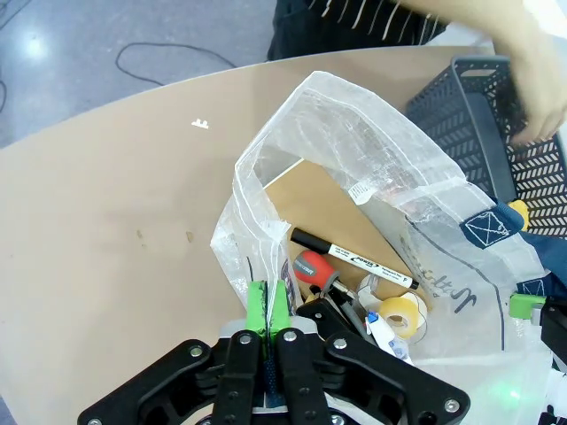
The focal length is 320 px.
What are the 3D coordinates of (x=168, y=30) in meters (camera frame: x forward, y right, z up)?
(1.238, -0.525, 0.856)

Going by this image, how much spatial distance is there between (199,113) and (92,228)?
0.628ft

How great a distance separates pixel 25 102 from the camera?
3.550 ft

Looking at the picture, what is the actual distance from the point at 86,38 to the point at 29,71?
33.4 centimetres

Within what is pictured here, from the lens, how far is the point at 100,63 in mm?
1166

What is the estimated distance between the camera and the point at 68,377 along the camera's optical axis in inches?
12.26

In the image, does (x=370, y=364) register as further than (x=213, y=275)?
No

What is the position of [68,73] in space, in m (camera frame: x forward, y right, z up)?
(1.133, -0.980, 0.654)

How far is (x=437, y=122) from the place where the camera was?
379 mm

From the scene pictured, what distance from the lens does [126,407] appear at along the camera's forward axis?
2.80 inches

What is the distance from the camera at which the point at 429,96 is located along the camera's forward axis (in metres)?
0.38

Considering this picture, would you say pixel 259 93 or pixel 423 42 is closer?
pixel 259 93

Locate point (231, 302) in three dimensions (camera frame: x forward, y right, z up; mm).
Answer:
(365, -60, -100)

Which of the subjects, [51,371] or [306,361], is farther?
[51,371]

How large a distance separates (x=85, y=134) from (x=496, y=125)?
643 mm

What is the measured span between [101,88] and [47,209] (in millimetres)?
1116

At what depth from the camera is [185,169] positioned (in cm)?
36.5

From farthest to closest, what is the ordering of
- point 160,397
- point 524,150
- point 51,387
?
point 524,150 > point 51,387 > point 160,397

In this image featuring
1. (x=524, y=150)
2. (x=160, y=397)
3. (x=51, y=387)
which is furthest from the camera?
(x=524, y=150)

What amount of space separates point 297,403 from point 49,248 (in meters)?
0.38

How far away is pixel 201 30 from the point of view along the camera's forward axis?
1269mm

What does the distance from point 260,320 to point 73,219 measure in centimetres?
32.5

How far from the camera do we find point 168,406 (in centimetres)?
8.5
